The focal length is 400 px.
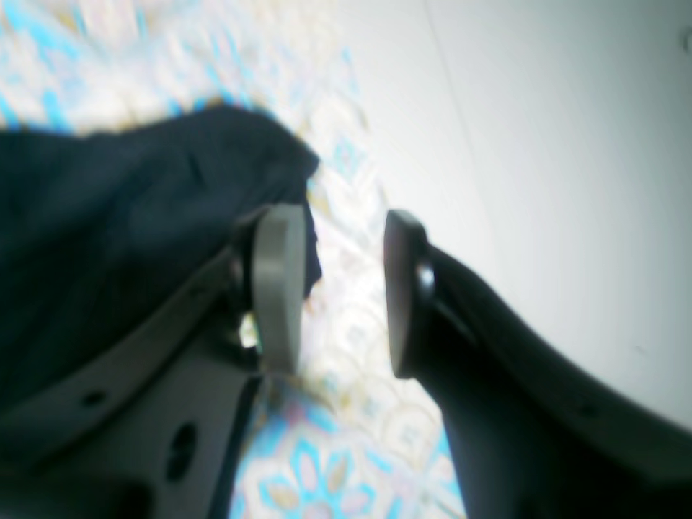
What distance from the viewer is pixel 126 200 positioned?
18.7 centimetres

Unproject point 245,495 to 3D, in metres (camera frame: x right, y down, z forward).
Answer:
(-0.049, 0.115, 0.190)

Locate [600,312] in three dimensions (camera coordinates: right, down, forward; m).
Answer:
(0.194, 0.040, 0.305)

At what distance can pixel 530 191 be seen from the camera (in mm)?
308

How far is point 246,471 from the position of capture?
7.59 inches

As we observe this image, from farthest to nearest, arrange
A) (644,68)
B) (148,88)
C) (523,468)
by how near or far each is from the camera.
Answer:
(644,68) > (148,88) > (523,468)

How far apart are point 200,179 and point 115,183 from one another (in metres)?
0.038

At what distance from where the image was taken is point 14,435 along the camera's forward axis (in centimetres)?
4.7

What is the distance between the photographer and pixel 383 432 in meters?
0.223

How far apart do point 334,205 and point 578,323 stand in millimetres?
201

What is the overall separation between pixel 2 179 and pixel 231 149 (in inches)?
4.04

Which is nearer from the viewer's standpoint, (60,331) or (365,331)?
(60,331)

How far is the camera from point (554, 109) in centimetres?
34.1

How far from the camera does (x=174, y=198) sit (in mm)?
195

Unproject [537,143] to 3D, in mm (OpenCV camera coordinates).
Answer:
(155, -94, 323)

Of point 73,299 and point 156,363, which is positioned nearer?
point 156,363

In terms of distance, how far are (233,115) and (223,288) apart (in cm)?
18.0

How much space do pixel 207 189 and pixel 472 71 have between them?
0.776 ft

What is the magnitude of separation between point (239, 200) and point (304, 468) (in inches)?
5.61

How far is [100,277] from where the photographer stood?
17.9cm

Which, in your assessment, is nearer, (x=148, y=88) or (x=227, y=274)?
(x=227, y=274)

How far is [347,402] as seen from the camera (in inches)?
8.63

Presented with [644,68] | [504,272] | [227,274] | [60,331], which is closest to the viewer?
[227,274]
